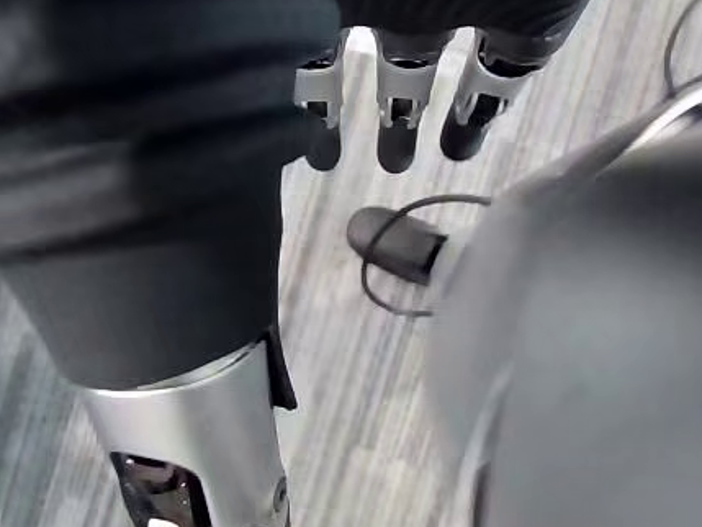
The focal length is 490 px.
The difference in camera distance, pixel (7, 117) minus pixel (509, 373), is -3.2 inches.
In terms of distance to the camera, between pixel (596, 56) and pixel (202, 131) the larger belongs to pixel (596, 56).
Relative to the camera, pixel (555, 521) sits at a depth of 4.1 inches.
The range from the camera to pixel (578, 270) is 4.6 inches.
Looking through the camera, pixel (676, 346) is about 3.5 inches away.
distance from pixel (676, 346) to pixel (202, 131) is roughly 3.4 inches
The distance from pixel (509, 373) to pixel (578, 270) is 1.2 inches.
